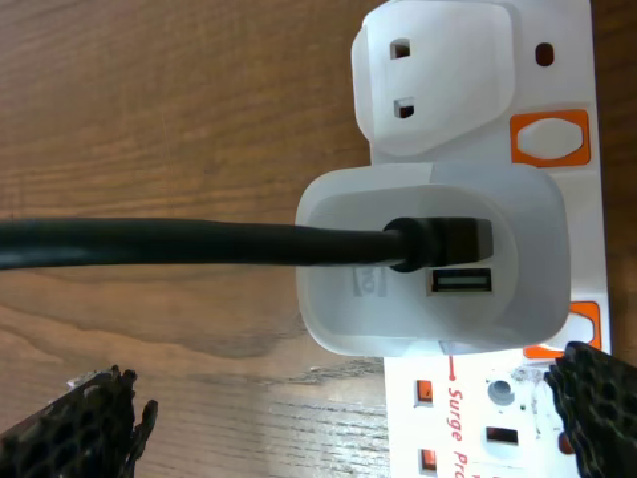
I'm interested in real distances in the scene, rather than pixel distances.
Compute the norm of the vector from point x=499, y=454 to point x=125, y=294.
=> roughly 18.7 cm
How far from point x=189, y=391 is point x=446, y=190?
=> roughly 16.9 cm
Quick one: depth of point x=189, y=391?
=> roughly 21.0 cm
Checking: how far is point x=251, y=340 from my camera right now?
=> roughly 19.3 cm
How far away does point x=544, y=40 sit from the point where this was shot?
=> roughly 11.7 cm
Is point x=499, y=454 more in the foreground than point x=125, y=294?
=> yep
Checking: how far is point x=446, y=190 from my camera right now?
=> roughly 9.7 cm
